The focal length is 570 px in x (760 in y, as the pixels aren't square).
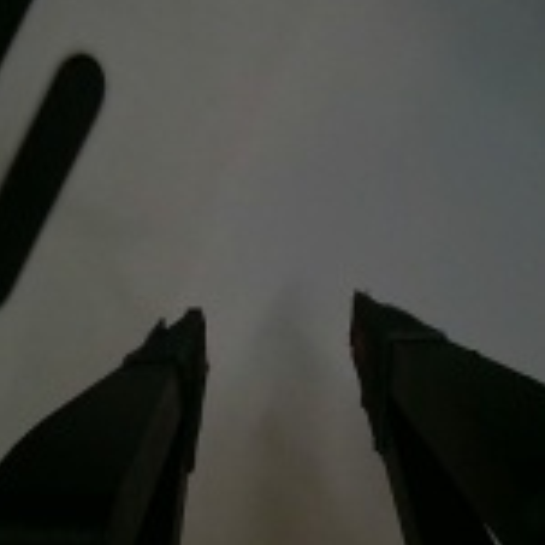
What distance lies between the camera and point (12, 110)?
0.778 feet

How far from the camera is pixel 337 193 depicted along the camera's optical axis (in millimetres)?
210

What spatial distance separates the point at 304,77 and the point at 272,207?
0.040 metres

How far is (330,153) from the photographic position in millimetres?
212

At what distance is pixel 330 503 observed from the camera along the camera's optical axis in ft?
0.653

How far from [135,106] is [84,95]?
2.3 centimetres

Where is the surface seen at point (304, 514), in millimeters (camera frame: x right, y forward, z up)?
(11, 200, -64)

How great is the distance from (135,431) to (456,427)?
0.050 m

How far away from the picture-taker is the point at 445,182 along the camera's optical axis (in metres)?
0.204

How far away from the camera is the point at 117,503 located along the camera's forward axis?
75 mm

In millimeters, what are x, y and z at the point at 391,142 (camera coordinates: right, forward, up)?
(43, 209, 36)

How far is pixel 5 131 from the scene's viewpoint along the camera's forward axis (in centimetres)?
23.7

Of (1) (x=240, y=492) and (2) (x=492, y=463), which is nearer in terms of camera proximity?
(2) (x=492, y=463)

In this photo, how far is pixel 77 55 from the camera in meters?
0.234

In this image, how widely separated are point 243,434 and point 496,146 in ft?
0.388

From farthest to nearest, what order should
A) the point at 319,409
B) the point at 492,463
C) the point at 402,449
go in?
the point at 319,409 → the point at 402,449 → the point at 492,463

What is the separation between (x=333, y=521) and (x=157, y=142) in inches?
4.97

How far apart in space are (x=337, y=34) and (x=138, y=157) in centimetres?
8.5

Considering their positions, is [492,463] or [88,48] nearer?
[492,463]

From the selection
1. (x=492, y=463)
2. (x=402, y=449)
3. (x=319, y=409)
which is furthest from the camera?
(x=319, y=409)

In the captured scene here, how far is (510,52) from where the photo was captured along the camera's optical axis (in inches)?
8.04

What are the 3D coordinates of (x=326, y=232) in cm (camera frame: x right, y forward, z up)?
(2.0, 20.9, 1.1)
